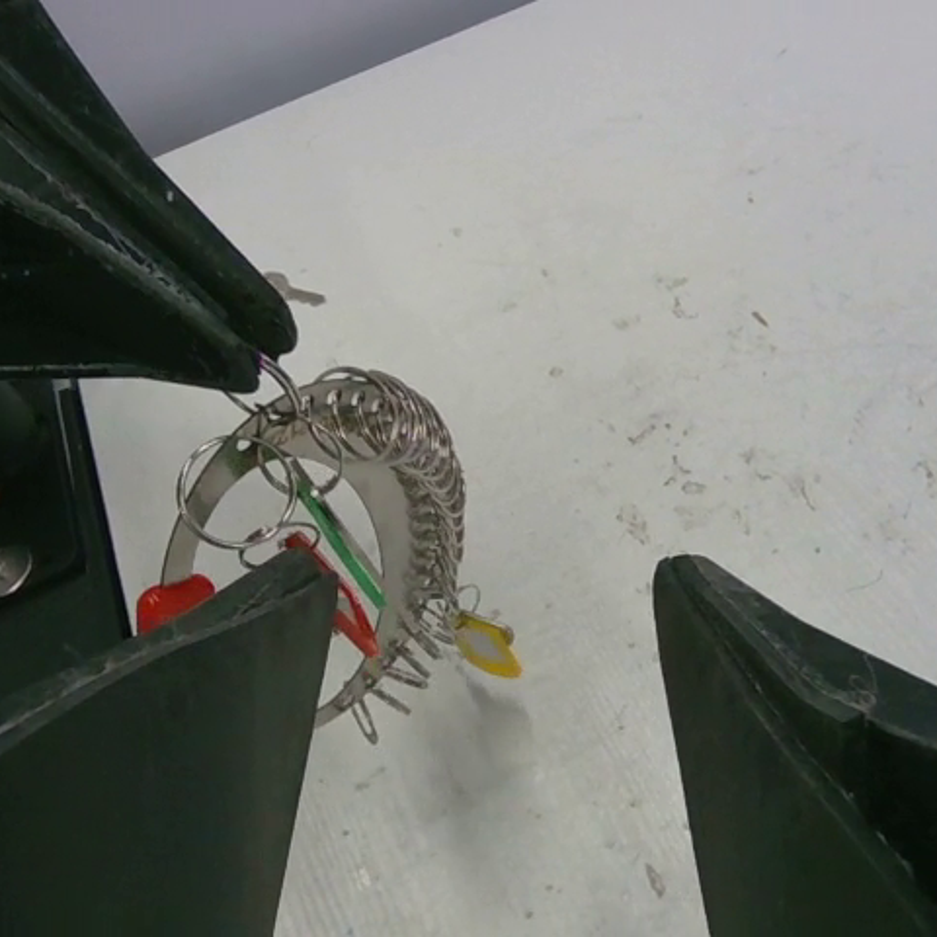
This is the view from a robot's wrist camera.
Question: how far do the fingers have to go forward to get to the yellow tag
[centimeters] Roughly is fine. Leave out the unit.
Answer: 8

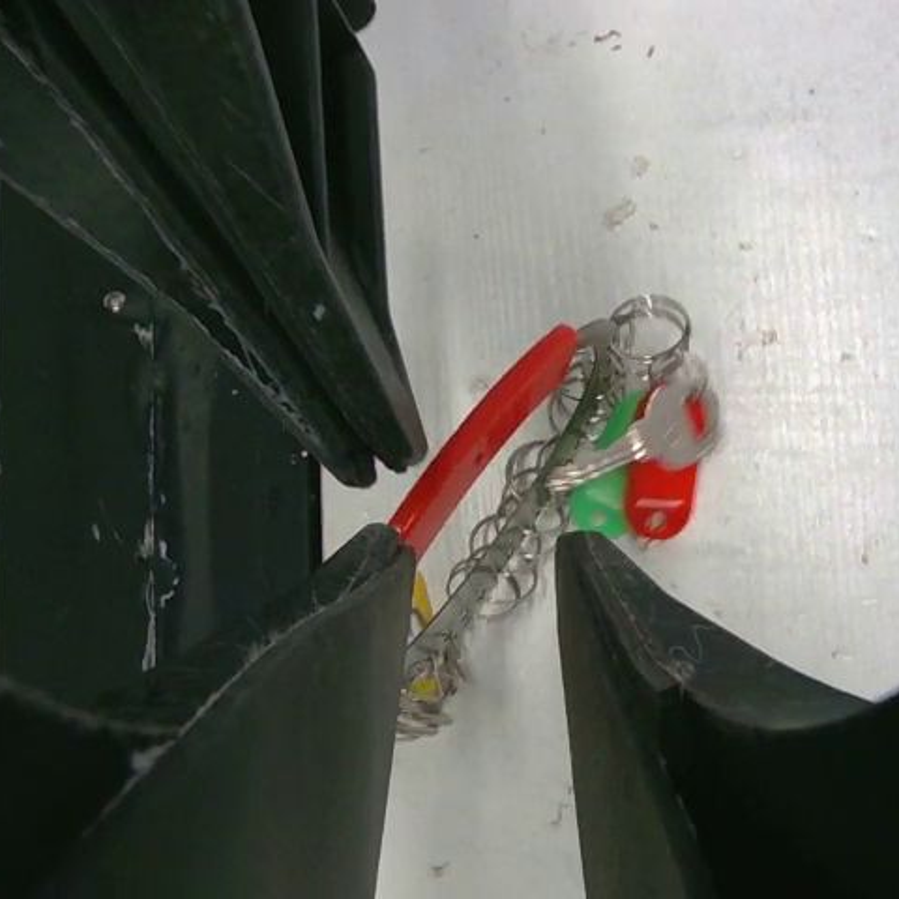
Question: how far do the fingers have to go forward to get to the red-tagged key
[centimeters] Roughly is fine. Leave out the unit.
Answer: 7

